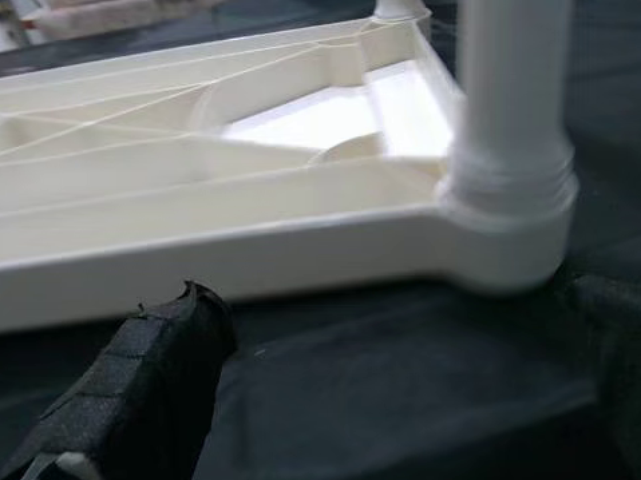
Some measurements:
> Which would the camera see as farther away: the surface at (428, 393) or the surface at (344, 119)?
the surface at (344, 119)
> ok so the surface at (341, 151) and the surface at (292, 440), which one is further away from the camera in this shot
the surface at (341, 151)
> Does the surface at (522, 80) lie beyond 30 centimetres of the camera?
no
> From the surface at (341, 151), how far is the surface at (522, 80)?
approximately 7.9 centimetres
